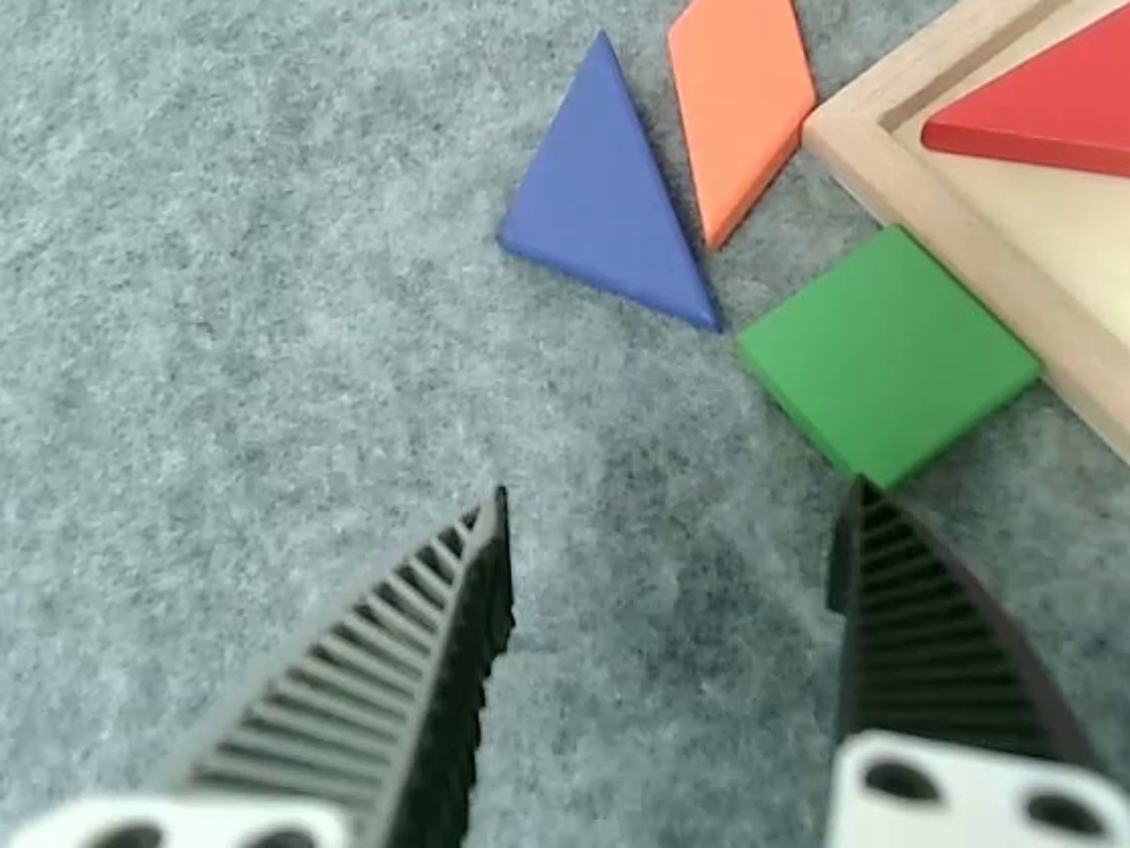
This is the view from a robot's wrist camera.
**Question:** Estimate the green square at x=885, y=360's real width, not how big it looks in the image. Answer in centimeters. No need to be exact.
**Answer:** 4 centimeters

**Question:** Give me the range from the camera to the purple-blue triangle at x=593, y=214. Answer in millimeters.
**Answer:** 173 millimeters

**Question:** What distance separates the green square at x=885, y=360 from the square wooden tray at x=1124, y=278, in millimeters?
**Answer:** 44 millimeters

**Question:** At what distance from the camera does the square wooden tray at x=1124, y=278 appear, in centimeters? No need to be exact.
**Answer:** 16 centimeters

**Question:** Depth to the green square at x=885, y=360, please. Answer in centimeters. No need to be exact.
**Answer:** 15 centimeters

